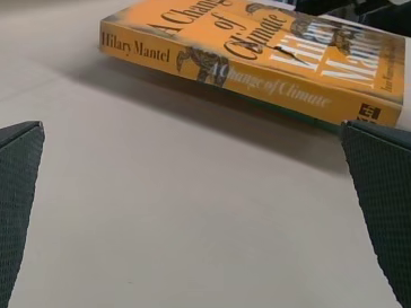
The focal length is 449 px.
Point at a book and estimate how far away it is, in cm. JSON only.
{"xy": [252, 50], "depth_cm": 36.1}
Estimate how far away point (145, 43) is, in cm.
37.3
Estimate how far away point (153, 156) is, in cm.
32.2
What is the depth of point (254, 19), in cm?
42.2
